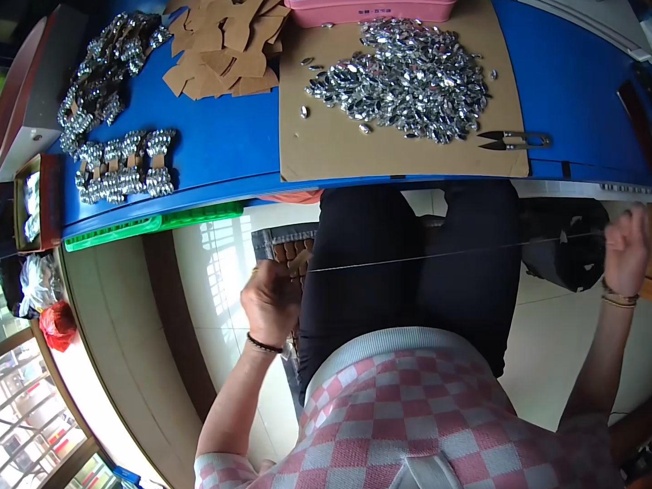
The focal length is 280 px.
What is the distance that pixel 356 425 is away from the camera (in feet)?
0.633

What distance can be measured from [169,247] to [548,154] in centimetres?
127.0

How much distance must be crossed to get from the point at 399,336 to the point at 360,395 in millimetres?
118

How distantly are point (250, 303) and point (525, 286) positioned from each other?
941mm

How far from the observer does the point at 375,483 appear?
14.5cm

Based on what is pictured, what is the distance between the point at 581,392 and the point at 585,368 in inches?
1.38

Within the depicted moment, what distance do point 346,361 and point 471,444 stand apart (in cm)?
21.8

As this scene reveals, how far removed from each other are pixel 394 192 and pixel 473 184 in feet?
0.459

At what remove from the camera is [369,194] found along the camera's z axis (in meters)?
0.423

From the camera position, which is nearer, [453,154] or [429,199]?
[453,154]

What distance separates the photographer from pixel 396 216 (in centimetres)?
44.8

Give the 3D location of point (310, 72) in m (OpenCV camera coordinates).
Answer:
(-0.022, -0.197, 0.274)

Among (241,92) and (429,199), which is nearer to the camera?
(241,92)

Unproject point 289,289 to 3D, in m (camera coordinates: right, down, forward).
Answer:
(-0.049, 0.059, 0.362)

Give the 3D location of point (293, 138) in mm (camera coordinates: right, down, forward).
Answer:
(-37, -117, 290)

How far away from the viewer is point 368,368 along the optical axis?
0.306 m

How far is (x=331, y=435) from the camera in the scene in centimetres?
18.9

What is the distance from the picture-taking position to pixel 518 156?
0.256 meters

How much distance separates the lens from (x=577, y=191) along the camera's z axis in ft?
1.297

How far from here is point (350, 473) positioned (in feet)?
0.489
